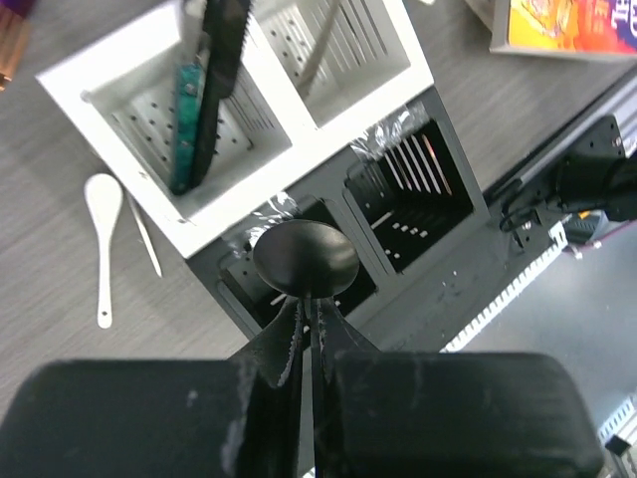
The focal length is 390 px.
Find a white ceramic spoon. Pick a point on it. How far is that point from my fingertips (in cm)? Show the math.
Where the fingertips would meet: at (310, 289), depth ≈ 14.9 cm
White ceramic spoon: at (103, 189), depth ≈ 29.5 cm
Ahead = object depth − fingertip depth = 29.5 − 14.9 = 14.6 cm
Right of the fingertips ≈ -16.1 cm
Down from the fingertips ≈ -5.7 cm
Total distance = √(ahead² + right² + down²) = √(14.6² + (-16.1)² + (-5.7)²) = 22.5 cm
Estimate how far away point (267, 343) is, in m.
0.088
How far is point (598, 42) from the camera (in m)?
0.389
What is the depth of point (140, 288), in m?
0.329
